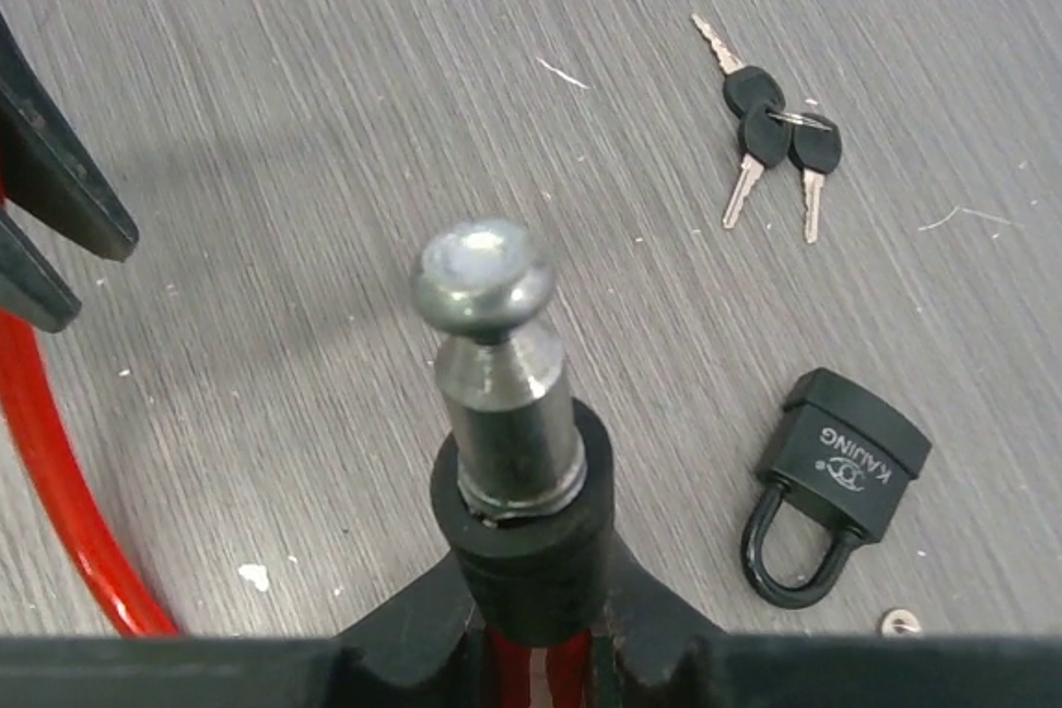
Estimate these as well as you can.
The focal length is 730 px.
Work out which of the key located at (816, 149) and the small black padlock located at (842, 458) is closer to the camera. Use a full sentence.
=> The nearer to the camera, of the key located at (816, 149) and the small black padlock located at (842, 458), is the small black padlock.
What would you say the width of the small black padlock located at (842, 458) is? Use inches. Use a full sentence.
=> The width across the small black padlock located at (842, 458) works out to 2.1 inches.
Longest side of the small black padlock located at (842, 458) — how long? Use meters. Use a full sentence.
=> At full length, the small black padlock located at (842, 458) measures close to 0.087 meters.
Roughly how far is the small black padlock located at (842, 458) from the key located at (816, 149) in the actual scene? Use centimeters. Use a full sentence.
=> The distance of the small black padlock located at (842, 458) from the key located at (816, 149) is about 15.2 centimeters.
